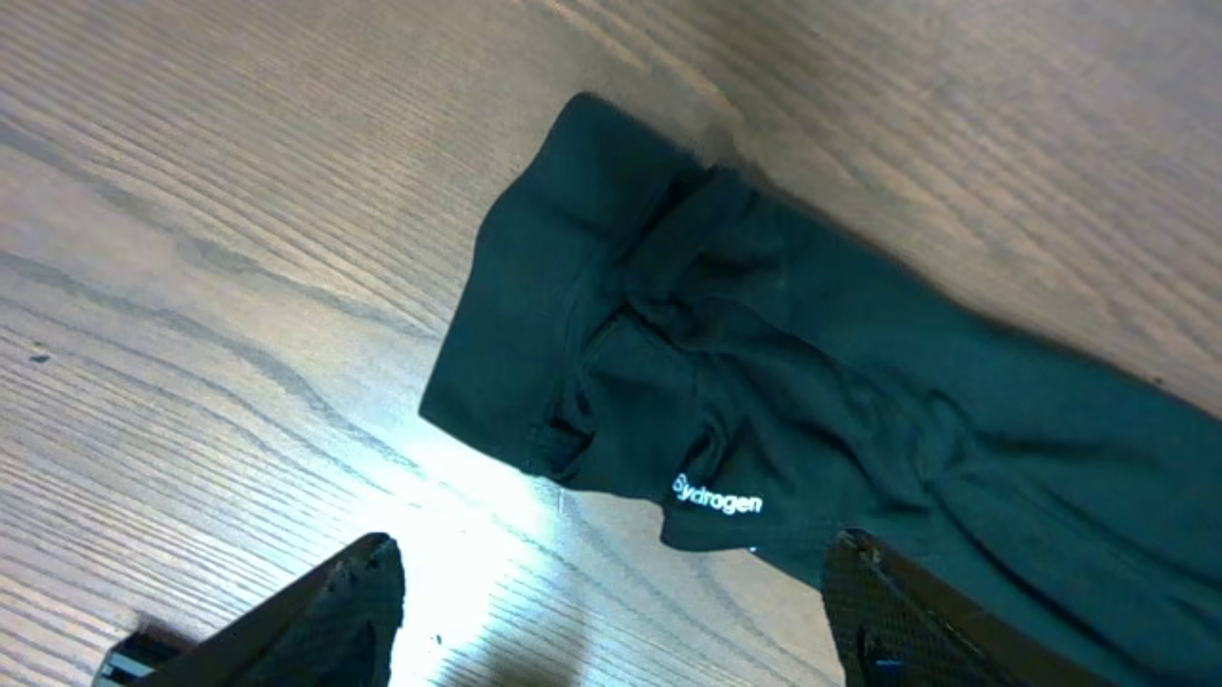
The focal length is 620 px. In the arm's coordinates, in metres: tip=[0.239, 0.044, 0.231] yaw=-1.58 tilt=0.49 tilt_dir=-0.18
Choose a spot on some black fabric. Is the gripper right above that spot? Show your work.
Black fabric: pixel (697, 353)
Going straight down, the gripper lands at: (571, 417)
Offset right in the image ≈ 0.068 m
Offset up in the image ≈ 0.035 m
Image right, in the arm's axes = (cos(yaw), sin(yaw)) = (cos(-1.58), sin(-1.58)) = (-0.009, -1.000)
Image up, in the arm's axes = (-sin(yaw), cos(yaw)) = (1.000, -0.009)
Move = offset right · image right + offset up · image up = 0.068 · (-0.009, -1.000) + 0.035 · (1.000, -0.009) = (0.034, -0.068) m
Target = tip + move = (0.239, 0.044) + (0.034, -0.068) = (0.273, -0.024) m
Distance to move = √(0.034² + (-0.068)²) = 0.076 m
Lined up (within 0.02 m)? 0.076 ≥ 0.02, so no
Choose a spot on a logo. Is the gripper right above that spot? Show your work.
Logo: pixel (732, 504)
Going straight down, the gripper lands at: (571, 417)
Offset right in the image ≈ 0.087 m
Offset up in the image ≈ -0.047 m
Image right, in the arm's axes = (cos(yaw), sin(yaw)) = (cos(-1.58), sin(-1.58)) = (-0.009, -1.000)
Image up, in the arm's axes = (-sin(yaw), cos(yaw)) = (1.000, -0.009)
Move = offset right · image right + offset up · image up = 0.087 · (-0.009, -1.000) + (-0.047) · (1.000, -0.009) = (-0.048, -0.087) m
Target = tip + move = (0.239, 0.044) + (-0.048, -0.087) = (0.191, -0.043) m
Distance to move = √((-0.048)² + (-0.087)²) = 0.099 m
Lined up (within 0.02 m)? 0.099 ≥ 0.02, so no
